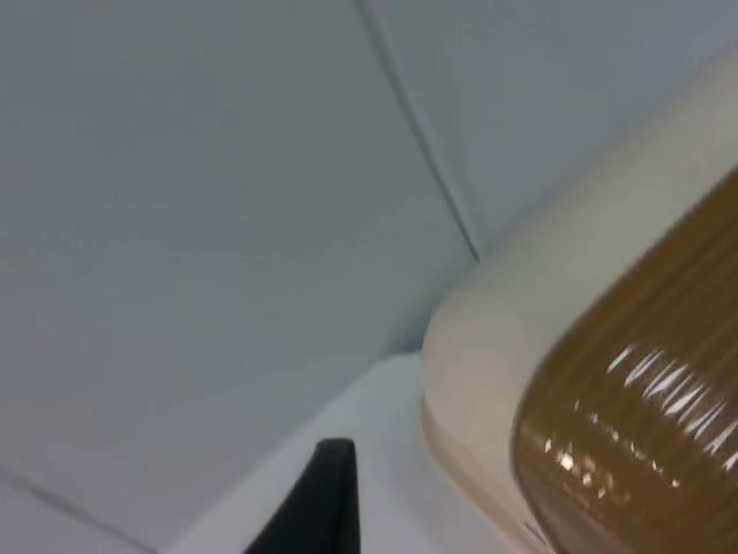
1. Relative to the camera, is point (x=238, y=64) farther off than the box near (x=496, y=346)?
yes
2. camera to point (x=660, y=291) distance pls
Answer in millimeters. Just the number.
300
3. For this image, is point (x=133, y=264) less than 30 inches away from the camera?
yes
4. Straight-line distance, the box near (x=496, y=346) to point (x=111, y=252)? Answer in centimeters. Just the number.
28.4
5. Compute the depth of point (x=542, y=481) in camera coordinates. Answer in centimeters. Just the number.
32.4
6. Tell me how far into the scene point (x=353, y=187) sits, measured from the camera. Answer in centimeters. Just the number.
56.0
